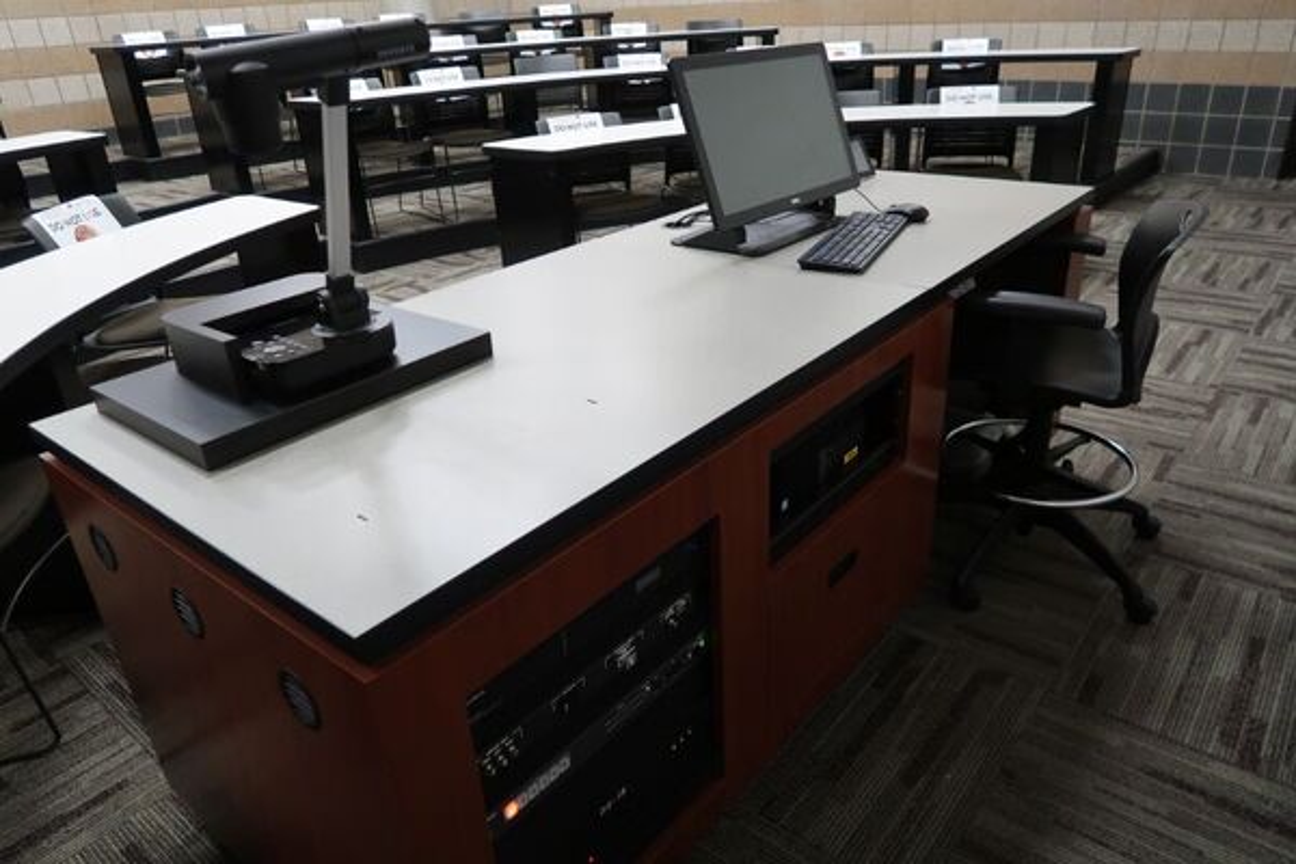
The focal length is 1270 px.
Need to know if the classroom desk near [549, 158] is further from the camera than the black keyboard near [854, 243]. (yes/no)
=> Yes
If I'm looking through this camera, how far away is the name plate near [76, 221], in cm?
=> 356.9 centimetres
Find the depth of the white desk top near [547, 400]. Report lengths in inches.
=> 82.5 inches
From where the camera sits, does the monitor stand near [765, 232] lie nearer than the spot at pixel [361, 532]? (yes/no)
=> No
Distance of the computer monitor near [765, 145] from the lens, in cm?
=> 283.3 centimetres
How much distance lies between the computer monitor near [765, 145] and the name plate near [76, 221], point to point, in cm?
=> 200.9 centimetres
